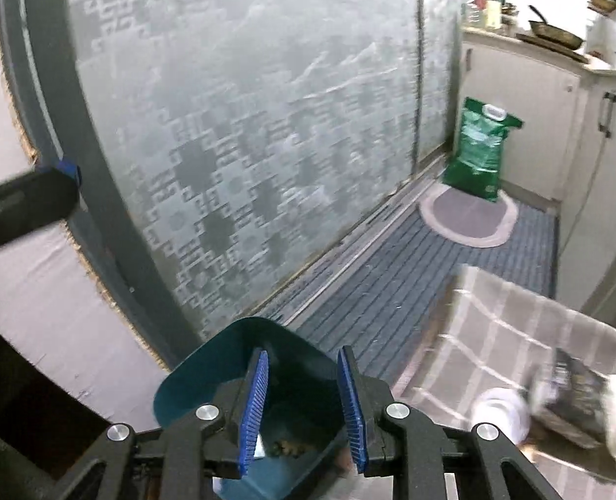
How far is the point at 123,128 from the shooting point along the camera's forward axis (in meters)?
0.285

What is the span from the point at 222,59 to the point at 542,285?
105.0cm

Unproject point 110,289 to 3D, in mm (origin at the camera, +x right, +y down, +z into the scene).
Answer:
(-253, 45, 326)

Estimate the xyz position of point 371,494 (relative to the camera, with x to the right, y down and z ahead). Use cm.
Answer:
(3.2, 11.8, 10.9)

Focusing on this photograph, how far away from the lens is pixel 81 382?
0.294 metres

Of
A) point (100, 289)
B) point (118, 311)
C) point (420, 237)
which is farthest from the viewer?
point (420, 237)

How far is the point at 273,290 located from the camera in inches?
25.47

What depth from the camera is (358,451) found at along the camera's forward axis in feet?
0.212

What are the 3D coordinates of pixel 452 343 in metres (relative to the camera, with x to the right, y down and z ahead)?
(0.095, 0.059, 0.174)

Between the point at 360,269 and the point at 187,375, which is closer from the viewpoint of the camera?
the point at 187,375

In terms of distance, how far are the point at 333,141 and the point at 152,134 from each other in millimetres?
386

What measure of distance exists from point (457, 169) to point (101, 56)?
1310mm

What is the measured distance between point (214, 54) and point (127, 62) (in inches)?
4.81

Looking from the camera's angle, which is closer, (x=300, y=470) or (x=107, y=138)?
(x=107, y=138)

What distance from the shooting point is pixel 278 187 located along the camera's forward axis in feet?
1.758

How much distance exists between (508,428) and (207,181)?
1.463 feet

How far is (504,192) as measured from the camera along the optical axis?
1201 millimetres

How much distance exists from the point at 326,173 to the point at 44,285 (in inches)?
21.65

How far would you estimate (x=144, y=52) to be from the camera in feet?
0.850

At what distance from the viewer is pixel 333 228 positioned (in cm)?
74.5

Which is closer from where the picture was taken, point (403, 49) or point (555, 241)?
point (403, 49)

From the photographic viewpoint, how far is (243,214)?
1.635 ft

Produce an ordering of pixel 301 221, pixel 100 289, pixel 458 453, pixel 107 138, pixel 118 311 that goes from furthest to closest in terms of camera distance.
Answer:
pixel 301 221 → pixel 118 311 → pixel 100 289 → pixel 107 138 → pixel 458 453
